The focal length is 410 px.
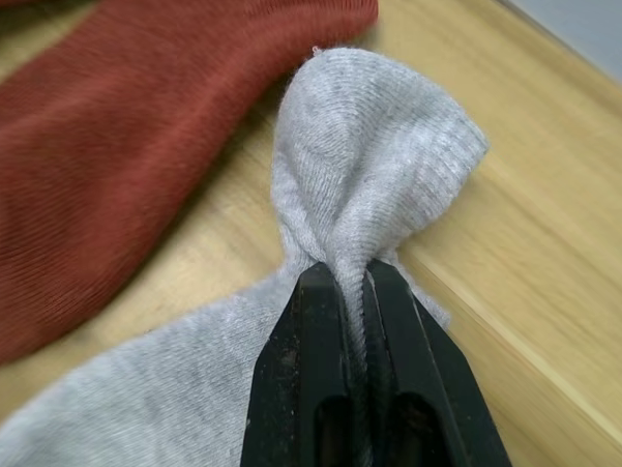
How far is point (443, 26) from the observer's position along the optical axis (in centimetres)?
15.9

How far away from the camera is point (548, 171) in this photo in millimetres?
142

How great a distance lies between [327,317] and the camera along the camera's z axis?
0.073m

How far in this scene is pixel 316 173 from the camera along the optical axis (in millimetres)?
95

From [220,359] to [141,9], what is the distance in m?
0.126

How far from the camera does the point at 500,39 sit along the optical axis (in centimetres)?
15.8

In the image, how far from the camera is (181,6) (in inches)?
5.53

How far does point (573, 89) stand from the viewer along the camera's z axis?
0.152 metres

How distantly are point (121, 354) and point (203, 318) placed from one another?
0.066 feet

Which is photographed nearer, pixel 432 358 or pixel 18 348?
pixel 432 358

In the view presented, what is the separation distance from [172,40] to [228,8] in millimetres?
22

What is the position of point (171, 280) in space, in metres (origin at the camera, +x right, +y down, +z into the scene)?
(-0.042, 0.014, 0.122)

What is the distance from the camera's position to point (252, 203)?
131 mm

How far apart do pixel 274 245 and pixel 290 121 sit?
0.042 m

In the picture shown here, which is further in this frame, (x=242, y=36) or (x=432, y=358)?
(x=242, y=36)

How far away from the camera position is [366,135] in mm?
96

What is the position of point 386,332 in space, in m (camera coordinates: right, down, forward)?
(0.013, 0.017, 0.069)

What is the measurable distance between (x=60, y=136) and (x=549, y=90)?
6.74 inches

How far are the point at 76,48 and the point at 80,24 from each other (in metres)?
0.011

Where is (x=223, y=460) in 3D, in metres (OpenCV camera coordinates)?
(-0.019, 0.050, 0.089)
